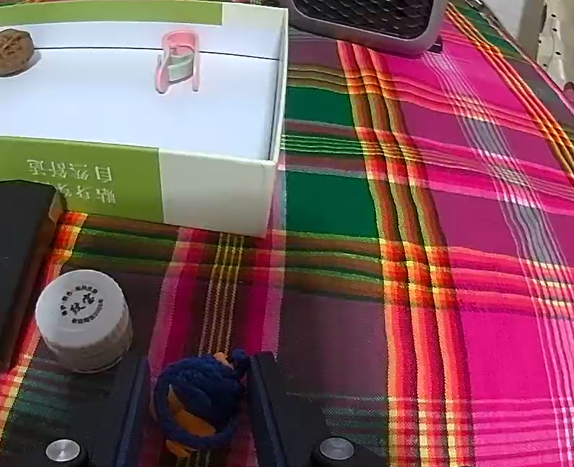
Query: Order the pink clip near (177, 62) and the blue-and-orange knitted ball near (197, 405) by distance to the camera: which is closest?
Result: The blue-and-orange knitted ball is closer.
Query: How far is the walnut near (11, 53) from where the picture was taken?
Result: The camera is 20.8 centimeters from the walnut near (11, 53).
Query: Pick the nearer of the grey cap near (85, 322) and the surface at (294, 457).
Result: The surface at (294, 457).
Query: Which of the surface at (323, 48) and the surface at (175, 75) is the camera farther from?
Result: The surface at (323, 48) is further.
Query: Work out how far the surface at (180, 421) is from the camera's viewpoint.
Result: It's 10.5 centimeters away.
